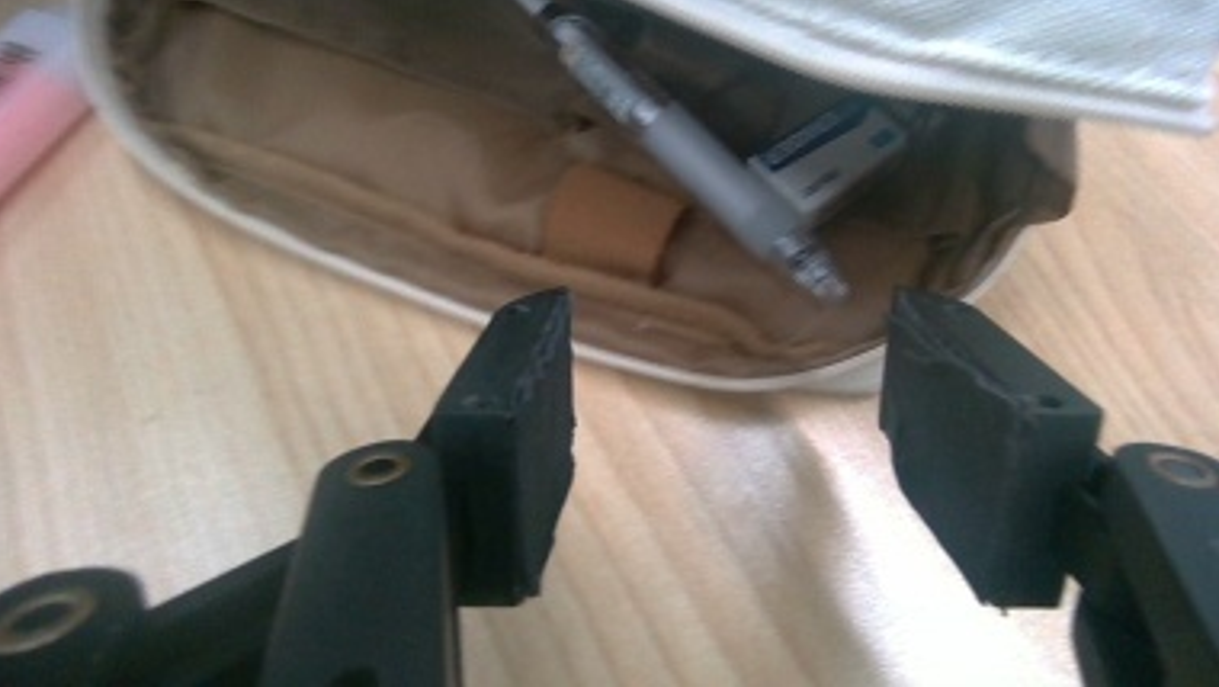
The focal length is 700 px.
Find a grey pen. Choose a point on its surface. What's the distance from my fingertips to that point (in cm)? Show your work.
Where the fingertips would meet: at (724, 341), depth ≈ 11.2 cm
Grey pen: at (749, 207), depth ≈ 13.0 cm
Ahead = object depth - fingertip depth = 13.0 - 11.2 = 1.8 cm
Right of the fingertips ≈ 0.6 cm
Down from the fingertips ≈ -2.4 cm
Distance = √(ahead² + right² + down²) = √(1.8² + 0.6² + (-2.4)²) = 3.1 cm
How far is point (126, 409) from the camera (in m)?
0.143
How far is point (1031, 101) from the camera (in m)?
0.085
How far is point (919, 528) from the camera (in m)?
0.131
